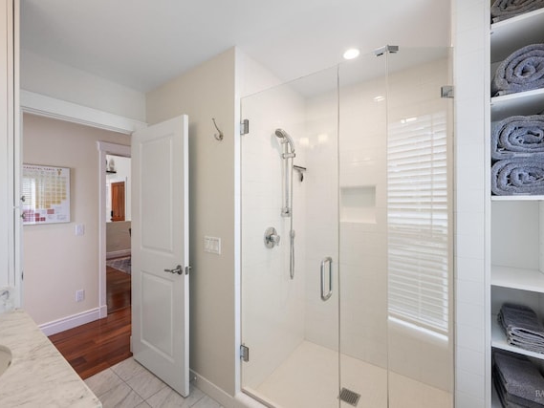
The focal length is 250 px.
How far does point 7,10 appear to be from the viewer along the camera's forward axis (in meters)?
1.15

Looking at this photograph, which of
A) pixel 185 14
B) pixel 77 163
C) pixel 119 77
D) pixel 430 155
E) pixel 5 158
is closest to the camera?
pixel 5 158

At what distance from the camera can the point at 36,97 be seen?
166 centimetres

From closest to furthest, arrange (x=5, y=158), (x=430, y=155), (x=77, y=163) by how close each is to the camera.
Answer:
(x=5, y=158) → (x=430, y=155) → (x=77, y=163)

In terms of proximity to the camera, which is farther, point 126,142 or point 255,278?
point 126,142

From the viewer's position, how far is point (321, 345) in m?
2.29

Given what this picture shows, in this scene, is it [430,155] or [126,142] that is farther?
[126,142]

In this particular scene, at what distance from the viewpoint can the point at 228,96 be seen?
5.60 ft

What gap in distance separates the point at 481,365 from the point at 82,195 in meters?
3.62

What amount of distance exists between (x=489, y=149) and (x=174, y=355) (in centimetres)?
229

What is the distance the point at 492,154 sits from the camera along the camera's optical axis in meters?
1.16

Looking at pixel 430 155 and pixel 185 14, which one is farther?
pixel 430 155

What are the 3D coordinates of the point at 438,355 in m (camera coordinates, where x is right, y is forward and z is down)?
(1.05, 1.63, 0.96)

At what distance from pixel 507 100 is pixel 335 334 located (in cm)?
198

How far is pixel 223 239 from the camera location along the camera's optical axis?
1758mm

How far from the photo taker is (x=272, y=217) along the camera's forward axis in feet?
6.75

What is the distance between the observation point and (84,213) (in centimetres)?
283

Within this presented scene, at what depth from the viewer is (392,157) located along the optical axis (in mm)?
1792

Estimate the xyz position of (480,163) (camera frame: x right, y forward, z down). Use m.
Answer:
(0.94, 1.17, -0.18)

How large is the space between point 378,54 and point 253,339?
2098mm

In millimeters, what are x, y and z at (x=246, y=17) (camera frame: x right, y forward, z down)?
(-150, 1428, -1064)

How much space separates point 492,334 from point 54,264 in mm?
3644

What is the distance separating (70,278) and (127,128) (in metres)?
1.87
